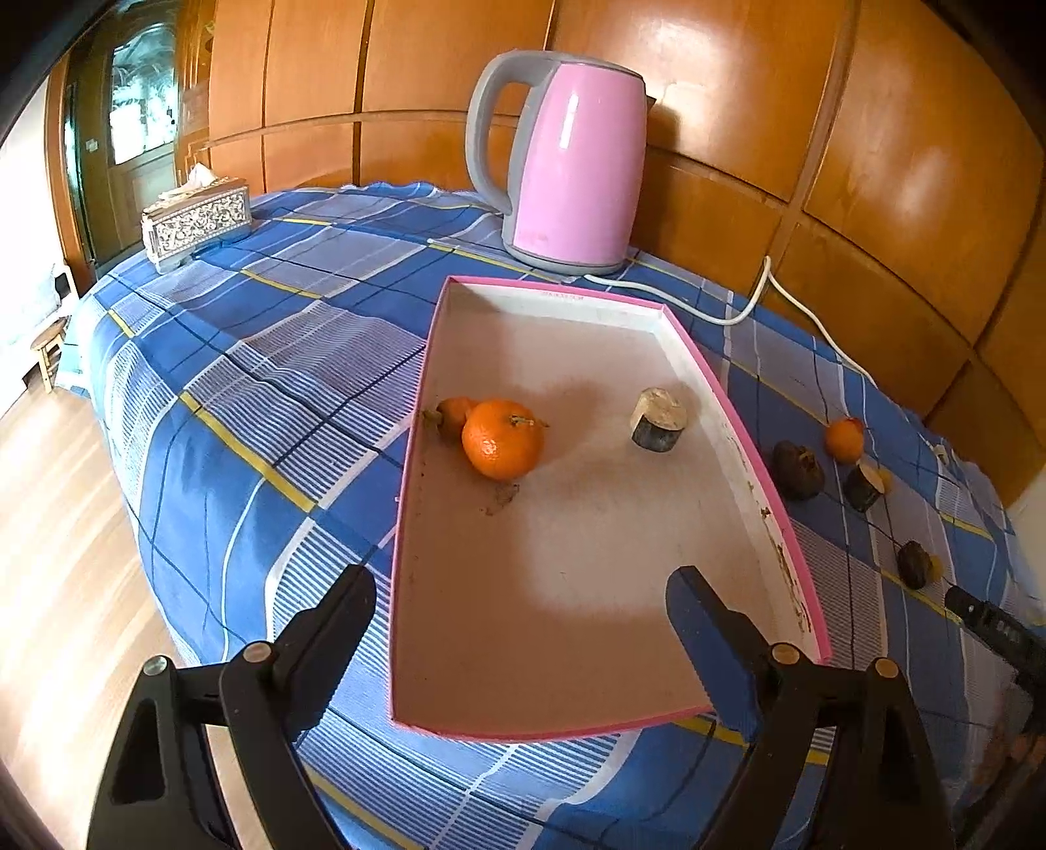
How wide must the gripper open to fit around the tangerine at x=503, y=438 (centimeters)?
The breadth of the tangerine at x=503, y=438 is about 3.7 cm.
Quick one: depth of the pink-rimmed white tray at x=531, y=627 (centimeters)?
The pink-rimmed white tray at x=531, y=627 is at a depth of 15.3 cm.
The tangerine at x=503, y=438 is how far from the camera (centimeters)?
The tangerine at x=503, y=438 lies at roughly 17.7 cm from the camera.
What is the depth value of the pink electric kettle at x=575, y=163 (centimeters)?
The pink electric kettle at x=575, y=163 has a depth from the camera of 30.2 cm.
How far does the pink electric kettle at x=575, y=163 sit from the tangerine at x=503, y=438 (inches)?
The 3D distance between the tangerine at x=503, y=438 and the pink electric kettle at x=575, y=163 comes to 11.8 in.
